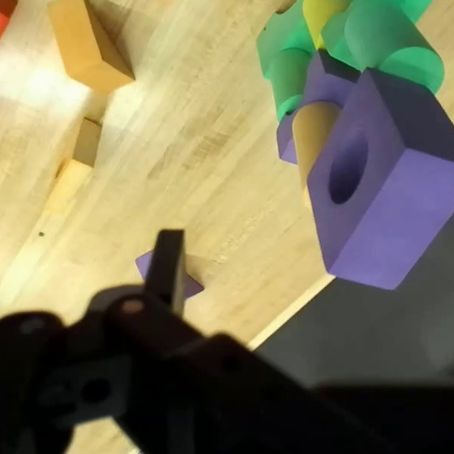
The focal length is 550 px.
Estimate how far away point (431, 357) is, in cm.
283.0
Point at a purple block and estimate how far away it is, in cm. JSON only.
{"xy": [395, 173], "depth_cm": 22.4}
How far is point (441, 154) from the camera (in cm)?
22.3
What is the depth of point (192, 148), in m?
0.620
